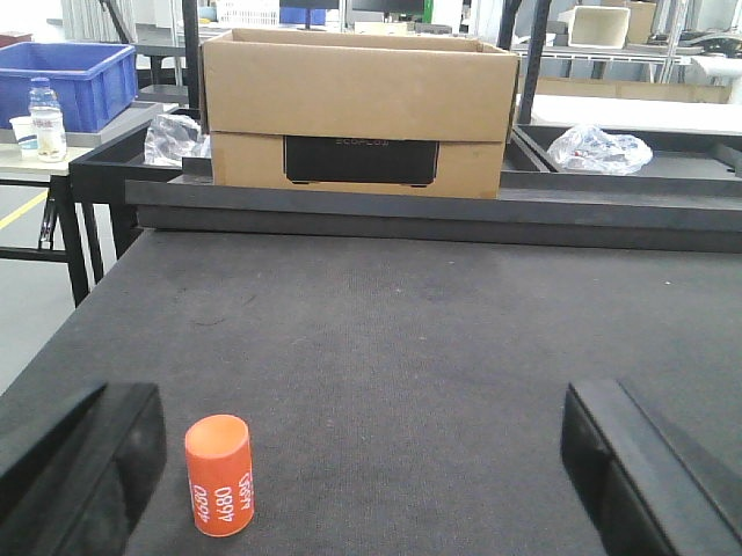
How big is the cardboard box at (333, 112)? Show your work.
Real size ≈ 45.6 cm
Edge pixels: (206, 107), (510, 119)
Size in pixels = √((510 − 206)² + (119 − 107)²) = 304 px
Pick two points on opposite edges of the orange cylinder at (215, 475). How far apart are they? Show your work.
Real size ≈ 4.2 cm
Edge pixels: (189, 478), (250, 472)
Size in pixels = √((250 − 189)² + (478 − 472)²) = 61 px
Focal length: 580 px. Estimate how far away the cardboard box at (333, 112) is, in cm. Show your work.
Depth = focal length × real size / size in pixels = 580 × 45.6 / 304 = 87.0 cm
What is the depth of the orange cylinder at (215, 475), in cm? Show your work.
Depth = focal length × real size / size in pixels = 580 × 4.2 / 61 = 39.9 cm
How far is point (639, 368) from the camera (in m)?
0.65
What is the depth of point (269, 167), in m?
0.90
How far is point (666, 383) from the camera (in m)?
0.63
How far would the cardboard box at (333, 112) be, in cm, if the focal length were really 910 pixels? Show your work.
Depth = focal length × real size / size in pixels = 910 × 45.6 / 304 = 136.5 cm
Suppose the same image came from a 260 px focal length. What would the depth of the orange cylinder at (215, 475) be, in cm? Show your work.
Depth = focal length × real size / size in pixels = 260 × 4.2 / 61 = 17.9 cm
